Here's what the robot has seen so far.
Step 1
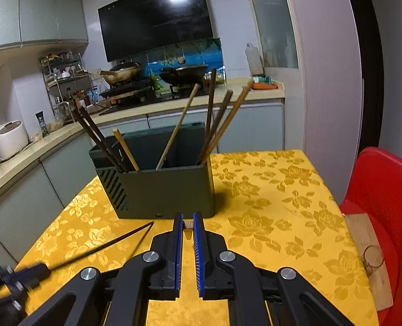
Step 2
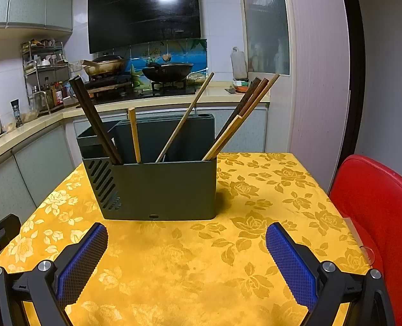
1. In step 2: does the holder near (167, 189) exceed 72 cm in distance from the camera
Nope
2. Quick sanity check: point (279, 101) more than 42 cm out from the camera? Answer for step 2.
Yep
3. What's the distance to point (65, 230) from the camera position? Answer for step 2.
29.0 cm
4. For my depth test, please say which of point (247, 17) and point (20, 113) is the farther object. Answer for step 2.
Point (247, 17)
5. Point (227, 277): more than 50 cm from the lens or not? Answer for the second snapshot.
Nope
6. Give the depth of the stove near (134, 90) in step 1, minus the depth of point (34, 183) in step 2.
41.9 cm
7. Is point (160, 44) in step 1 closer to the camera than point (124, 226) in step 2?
Nope
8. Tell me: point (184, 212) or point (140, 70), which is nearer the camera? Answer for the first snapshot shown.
Point (184, 212)
